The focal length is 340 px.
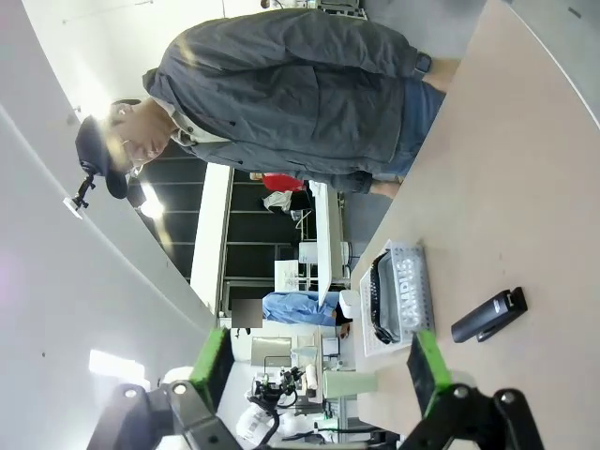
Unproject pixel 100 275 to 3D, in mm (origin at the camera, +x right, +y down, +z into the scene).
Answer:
(-1535, 331, 2281)

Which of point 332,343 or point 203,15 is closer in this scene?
point 203,15

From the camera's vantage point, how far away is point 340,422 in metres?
2.166

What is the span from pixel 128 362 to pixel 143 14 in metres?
3.489

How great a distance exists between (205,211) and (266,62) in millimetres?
4922

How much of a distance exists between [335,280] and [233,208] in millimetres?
3928

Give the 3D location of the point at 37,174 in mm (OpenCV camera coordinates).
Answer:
(-1570, -343, 1563)

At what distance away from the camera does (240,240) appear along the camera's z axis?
18.562 feet

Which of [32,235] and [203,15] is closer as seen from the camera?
[32,235]

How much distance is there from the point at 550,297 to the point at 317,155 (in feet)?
2.042

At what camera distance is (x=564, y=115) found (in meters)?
0.262

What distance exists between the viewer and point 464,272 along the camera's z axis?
0.498m

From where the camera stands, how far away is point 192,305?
4.461 meters

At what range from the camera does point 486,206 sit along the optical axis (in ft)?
1.432

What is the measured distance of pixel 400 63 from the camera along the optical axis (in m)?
0.604

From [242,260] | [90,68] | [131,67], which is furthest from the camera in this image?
[242,260]

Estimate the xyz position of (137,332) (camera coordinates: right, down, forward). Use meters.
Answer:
(-1.525, 0.939, 2.826)

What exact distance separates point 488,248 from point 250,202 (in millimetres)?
5482

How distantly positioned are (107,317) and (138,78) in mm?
2929

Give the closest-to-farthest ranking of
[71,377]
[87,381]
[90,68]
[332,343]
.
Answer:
[71,377] < [87,381] < [90,68] < [332,343]

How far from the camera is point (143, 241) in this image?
120.92 inches

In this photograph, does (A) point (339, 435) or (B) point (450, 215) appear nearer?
(B) point (450, 215)

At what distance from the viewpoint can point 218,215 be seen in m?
5.358
